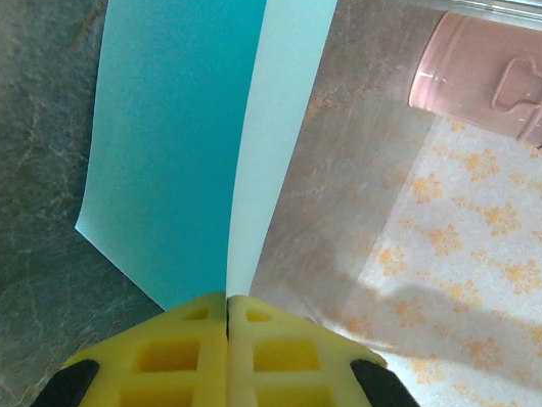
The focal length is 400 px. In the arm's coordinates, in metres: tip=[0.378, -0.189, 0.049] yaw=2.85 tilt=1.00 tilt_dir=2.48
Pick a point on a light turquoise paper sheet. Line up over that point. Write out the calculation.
Light turquoise paper sheet: at (181, 53)
Spot straight below the gripper: (127, 245)
Error right in the image ≈ 0.013 m
Error up in the image ≈ 0.055 m
Image right, in the arm's axes = (cos(yaw), sin(yaw)) = (cos(2.85), sin(2.85)) = (-0.958, 0.287)
Image up, in the arm's axes = (-sin(yaw), cos(yaw)) = (-0.287, -0.958)
Move = error right × image right + error up × image up = 0.013 × (-0.958, 0.287) + 0.055 × (-0.287, -0.958) = (-0.028, -0.049) m
Goal = tip + move = (0.378, -0.189) + (-0.028, -0.049) = (0.350, -0.238) m
Length of the move = √((-0.028)² + (-0.049)²) = 0.056 m
Lined up before moving (within 0.02 m)? 0.056 ≥ 0.02, so no
